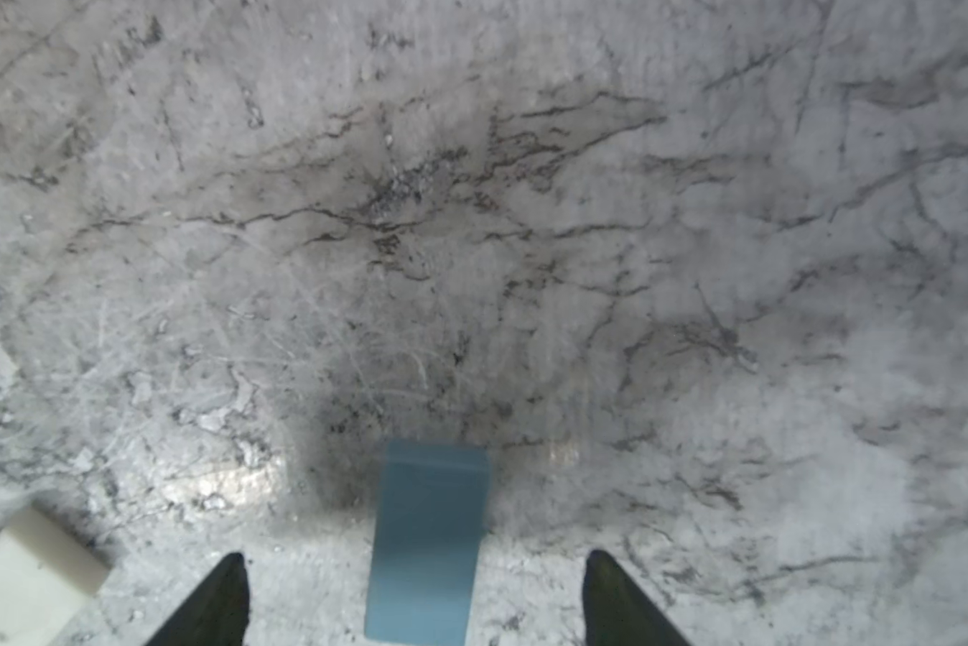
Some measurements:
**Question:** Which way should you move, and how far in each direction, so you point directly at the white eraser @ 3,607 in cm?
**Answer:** 9.8 centimeters left; 2.0 centimeters down

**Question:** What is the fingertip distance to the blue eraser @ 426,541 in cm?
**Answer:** Approximately 1.6 centimeters

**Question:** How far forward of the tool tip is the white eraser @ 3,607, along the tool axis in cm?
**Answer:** Approximately 0.9 centimeters

